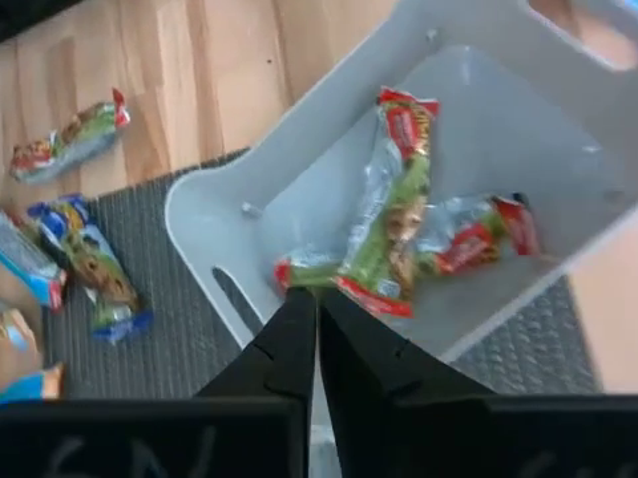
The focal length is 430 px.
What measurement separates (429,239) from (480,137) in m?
0.067

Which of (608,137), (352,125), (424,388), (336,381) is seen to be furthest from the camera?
(352,125)

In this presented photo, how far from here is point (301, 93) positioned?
29.0 cm

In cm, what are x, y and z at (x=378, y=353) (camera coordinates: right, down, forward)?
(1.0, 1.9, 7.2)

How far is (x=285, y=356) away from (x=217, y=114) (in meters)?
0.269

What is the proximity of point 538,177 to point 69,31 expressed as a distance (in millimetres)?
393

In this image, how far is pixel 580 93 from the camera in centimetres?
21.2

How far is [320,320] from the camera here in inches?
3.59

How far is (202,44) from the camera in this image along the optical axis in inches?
12.64

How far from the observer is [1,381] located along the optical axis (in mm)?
330

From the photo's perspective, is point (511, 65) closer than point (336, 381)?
No

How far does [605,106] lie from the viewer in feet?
0.675

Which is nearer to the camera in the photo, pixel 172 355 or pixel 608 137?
pixel 608 137

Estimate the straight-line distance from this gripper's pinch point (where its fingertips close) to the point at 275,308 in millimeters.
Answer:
127

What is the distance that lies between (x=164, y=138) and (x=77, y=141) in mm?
66

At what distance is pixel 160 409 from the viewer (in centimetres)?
3.4

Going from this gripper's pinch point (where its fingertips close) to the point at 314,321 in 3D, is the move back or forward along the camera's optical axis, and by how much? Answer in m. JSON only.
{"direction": "back", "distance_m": 0.024}

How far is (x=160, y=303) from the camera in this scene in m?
0.295

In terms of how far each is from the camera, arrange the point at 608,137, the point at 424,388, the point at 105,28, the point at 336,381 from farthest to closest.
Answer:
the point at 105,28 → the point at 608,137 → the point at 336,381 → the point at 424,388

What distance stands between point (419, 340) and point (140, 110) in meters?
0.264

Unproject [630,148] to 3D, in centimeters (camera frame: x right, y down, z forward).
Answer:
(14.0, -4.1, 20.6)

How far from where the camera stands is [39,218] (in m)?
0.306

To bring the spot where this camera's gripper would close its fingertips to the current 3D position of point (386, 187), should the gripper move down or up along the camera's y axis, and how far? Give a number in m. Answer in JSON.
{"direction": "up", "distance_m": 0.046}

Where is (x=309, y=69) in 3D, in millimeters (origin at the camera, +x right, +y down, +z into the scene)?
(-7, -114, 292)

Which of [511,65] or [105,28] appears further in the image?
[105,28]

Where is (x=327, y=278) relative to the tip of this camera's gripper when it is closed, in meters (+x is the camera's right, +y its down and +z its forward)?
(0.003, 0.002, 0.121)

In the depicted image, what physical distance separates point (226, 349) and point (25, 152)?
0.234 meters
